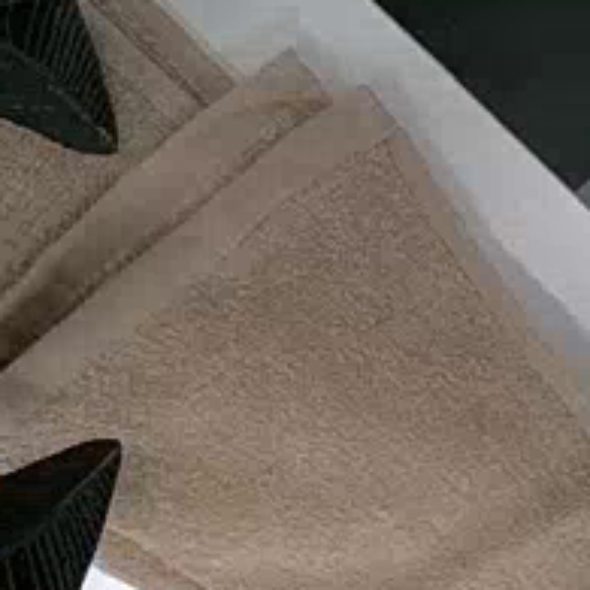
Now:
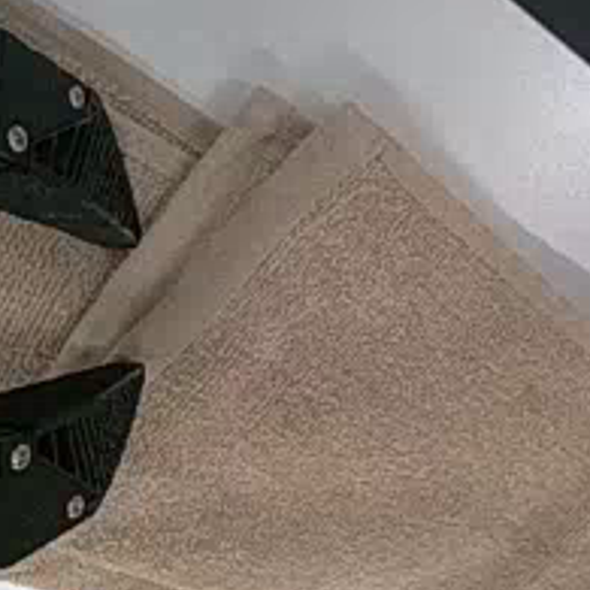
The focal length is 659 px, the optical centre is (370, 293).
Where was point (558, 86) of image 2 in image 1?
[575, 234]
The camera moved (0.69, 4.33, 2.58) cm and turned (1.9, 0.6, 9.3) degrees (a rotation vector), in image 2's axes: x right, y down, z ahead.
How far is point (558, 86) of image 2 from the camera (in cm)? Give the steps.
In image 1: (575, 234)
Lens distortion: small
With the camera's turn undone = (575, 234) rotated by (-1.9, -0.6, -9.3) degrees = (556, 224)
Disparity in y = 224 − 86 = 138 px
Pixels from centre = 224 − 293 = -69 px
Depth = (focal length × move down − pixels from centre × move ahead) ÷ disparity = (659 × 4.33 − (-69) × 2.58) ÷ 138 = (2853.47 − (-178.02)) ÷ 138 = 3031.49 ÷ 138 = 22.0 cm
